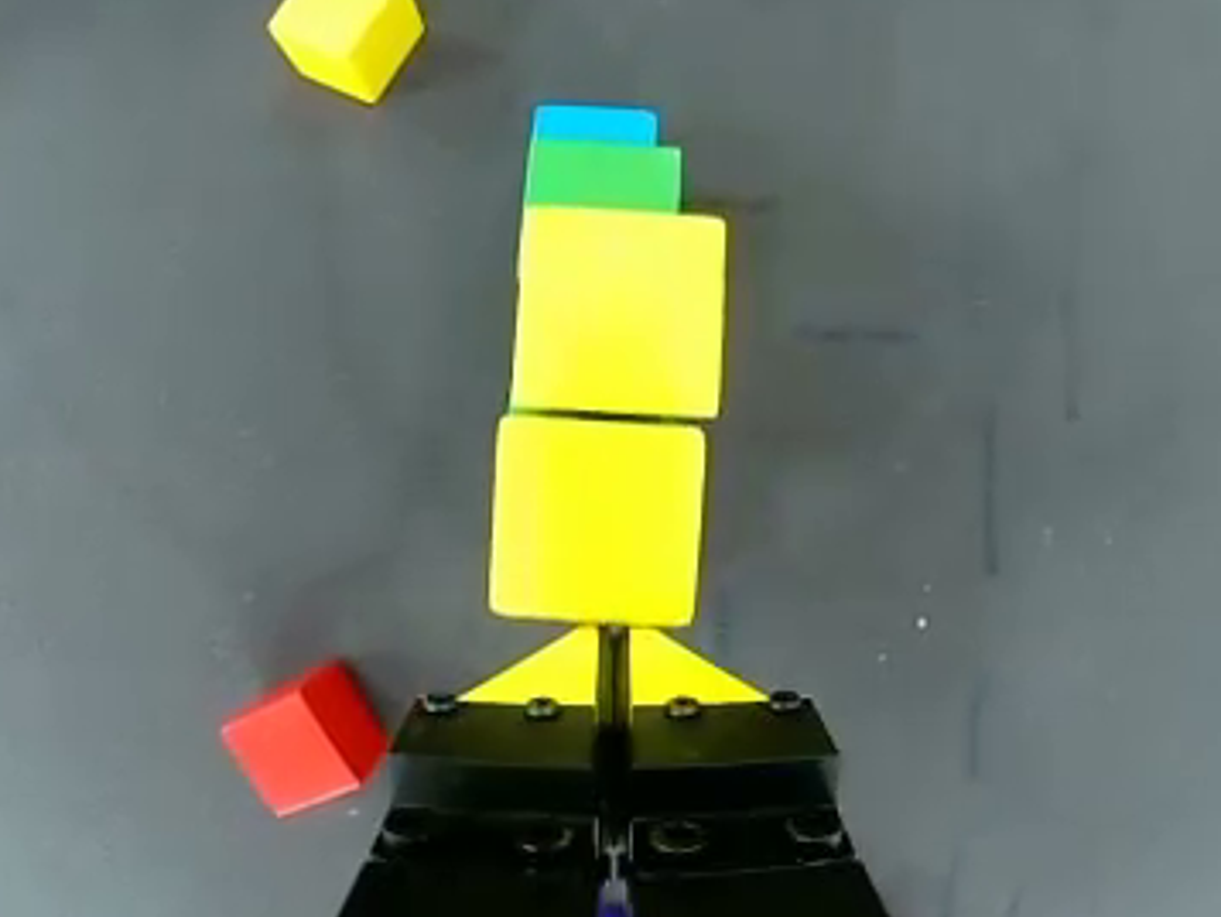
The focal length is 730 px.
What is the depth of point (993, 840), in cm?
18.3
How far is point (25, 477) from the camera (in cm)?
17.7
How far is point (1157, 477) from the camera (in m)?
0.20
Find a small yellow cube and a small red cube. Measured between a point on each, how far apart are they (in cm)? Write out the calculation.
Small yellow cube: at (624, 289), depth ≈ 10.2 cm
Small red cube: at (302, 744), depth ≈ 14.9 cm
Gap in the image plane ≈ 13.3 cm
Depth gap = 14.9 - 10.2 = 4.7 cm
Total distance = √(gap in the image plane² + depth gap²) = √(13.3² + 4.7²) = 14.1 cm
